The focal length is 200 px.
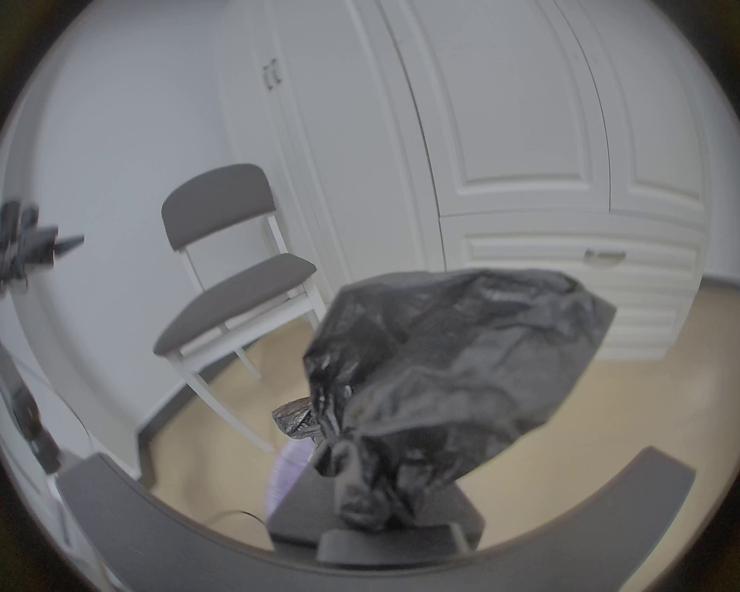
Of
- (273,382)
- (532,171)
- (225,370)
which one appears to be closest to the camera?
(532,171)

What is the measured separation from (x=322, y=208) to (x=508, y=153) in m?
0.54

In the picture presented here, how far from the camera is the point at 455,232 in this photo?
450 mm

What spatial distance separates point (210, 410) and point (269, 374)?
330 millimetres

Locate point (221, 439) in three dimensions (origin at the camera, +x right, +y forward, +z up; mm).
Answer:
(-537, 518, -518)

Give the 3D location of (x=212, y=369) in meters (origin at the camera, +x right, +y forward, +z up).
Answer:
(-0.821, 0.843, -0.384)

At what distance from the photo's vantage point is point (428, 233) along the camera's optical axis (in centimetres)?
48.8

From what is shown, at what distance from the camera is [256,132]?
0.56m

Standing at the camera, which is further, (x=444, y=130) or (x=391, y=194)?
(x=391, y=194)

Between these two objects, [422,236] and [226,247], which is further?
[226,247]

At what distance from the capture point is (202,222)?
0.51m

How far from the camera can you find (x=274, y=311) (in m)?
0.38

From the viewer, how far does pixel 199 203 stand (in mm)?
492

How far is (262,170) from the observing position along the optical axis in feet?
1.88

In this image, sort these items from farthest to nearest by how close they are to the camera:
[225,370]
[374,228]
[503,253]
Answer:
[225,370] → [374,228] → [503,253]

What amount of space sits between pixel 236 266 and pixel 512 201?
3.894ft

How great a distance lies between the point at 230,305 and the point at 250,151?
0.70 meters

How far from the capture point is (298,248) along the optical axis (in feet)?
2.55

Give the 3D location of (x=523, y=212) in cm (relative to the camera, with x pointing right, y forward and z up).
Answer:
(33.2, 34.3, 18.1)

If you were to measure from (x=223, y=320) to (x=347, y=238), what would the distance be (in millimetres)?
436

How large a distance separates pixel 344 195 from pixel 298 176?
19.6 cm

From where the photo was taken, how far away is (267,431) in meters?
0.54

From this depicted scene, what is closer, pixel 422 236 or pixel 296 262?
pixel 296 262
